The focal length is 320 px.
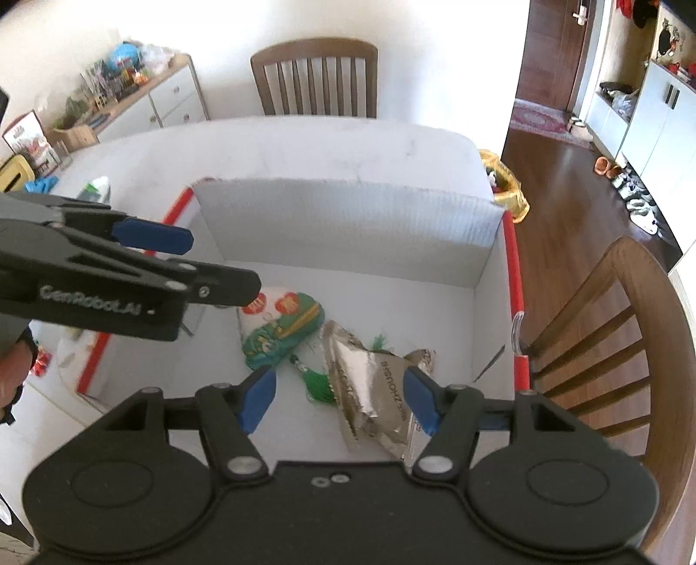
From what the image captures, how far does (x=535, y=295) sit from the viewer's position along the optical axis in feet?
3.75

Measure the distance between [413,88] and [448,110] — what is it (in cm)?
15.8

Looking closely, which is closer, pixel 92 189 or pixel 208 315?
pixel 208 315

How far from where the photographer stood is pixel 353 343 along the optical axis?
0.24 meters

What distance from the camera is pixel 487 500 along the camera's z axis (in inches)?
1.72

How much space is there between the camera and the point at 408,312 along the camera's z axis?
0.975ft

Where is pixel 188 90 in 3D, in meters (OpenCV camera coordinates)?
(-0.632, -0.850, 1.019)

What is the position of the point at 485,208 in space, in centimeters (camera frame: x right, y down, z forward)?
(10.8, -6.7, 22.2)

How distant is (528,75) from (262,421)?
3.00 metres

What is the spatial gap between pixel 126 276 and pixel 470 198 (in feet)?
0.73

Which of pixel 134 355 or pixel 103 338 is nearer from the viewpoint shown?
pixel 103 338

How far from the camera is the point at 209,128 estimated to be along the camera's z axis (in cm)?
54.9

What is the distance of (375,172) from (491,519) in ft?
1.42

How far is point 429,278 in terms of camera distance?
0.31m

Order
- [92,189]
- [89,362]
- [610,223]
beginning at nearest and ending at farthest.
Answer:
1. [89,362]
2. [92,189]
3. [610,223]

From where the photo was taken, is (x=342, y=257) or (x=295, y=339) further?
(x=342, y=257)

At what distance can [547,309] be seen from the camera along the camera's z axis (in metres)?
1.10

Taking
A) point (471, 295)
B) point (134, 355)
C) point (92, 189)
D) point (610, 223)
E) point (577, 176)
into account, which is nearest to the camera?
point (134, 355)

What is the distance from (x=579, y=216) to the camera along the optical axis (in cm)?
138.5

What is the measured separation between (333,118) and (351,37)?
695mm

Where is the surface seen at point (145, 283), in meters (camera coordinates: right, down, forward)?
(-0.062, -0.004, 0.088)

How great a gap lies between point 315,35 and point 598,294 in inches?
45.79

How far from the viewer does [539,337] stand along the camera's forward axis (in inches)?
22.30
